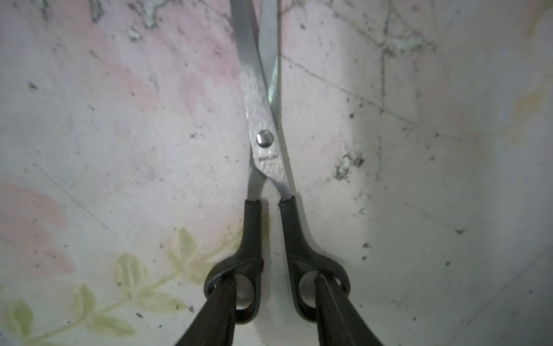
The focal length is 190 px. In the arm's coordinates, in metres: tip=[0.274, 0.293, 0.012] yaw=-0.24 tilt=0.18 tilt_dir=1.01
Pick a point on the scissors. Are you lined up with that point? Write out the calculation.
Scissors: pixel (258, 55)
Going straight down, the gripper lands at: (274, 278)
Error right in the image ≈ -0.006 m
Error up in the image ≈ 0.092 m
Image right, in the arm's axes = (cos(yaw), sin(yaw)) = (cos(-0.24), sin(-0.24)) = (0.971, -0.238)
Image up, in the arm's axes = (-sin(yaw), cos(yaw)) = (0.238, 0.971)
Move = error right × image right + error up × image up = -0.006 × (0.971, -0.238) + 0.092 × (0.238, 0.971) = (0.016, 0.091) m
New position = tip + move = (0.274, 0.293) + (0.016, 0.091) = (0.290, 0.384) m
Length of the move = √(0.016² + 0.091²) = 0.092 m
Lined up (within 0.02 m)? 0.092 ≥ 0.02, so no
